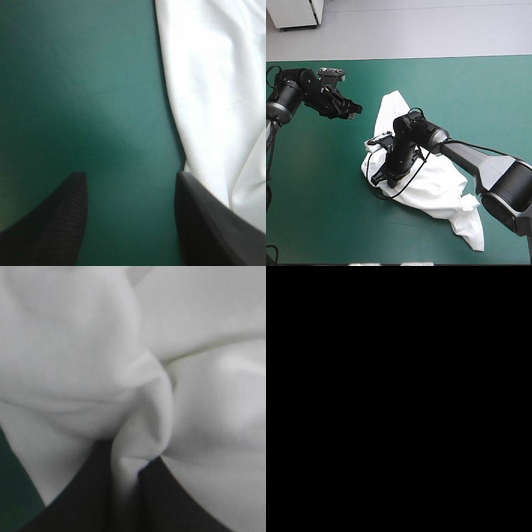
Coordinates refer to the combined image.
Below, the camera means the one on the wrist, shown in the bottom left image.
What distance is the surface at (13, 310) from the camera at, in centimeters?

11.4 centimeters from the camera.

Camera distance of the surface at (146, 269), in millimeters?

Roughly 120 millimeters.

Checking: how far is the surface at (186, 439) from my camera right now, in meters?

That's 0.131 meters.

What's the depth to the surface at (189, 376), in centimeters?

It's roughly 12.7 centimeters from the lens.

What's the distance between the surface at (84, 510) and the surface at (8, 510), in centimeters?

Estimated: 11.8 centimeters.

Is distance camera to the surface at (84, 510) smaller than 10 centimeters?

Yes.

